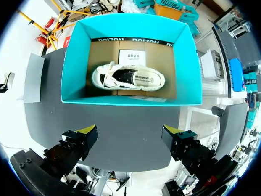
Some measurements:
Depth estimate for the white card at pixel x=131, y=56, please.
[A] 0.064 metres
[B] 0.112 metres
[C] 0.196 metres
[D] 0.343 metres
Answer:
[D] 0.343 metres
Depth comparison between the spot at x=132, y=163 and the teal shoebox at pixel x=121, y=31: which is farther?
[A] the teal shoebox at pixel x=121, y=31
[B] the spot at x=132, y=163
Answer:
[B] the spot at x=132, y=163
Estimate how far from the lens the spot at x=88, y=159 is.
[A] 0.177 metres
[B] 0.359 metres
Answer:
[B] 0.359 metres
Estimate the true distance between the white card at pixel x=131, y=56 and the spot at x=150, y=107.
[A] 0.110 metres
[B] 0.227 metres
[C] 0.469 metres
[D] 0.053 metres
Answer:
[B] 0.227 metres
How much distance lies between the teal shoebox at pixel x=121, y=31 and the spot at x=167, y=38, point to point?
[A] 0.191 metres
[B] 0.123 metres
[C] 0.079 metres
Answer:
[A] 0.191 metres
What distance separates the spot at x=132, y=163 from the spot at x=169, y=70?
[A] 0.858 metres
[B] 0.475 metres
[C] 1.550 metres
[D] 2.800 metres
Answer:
[B] 0.475 metres
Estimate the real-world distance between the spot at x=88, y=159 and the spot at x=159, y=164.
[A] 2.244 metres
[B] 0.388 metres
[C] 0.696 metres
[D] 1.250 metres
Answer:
[B] 0.388 metres
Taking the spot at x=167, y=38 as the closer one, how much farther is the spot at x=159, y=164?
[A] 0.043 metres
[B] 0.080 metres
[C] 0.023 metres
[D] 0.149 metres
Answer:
[B] 0.080 metres
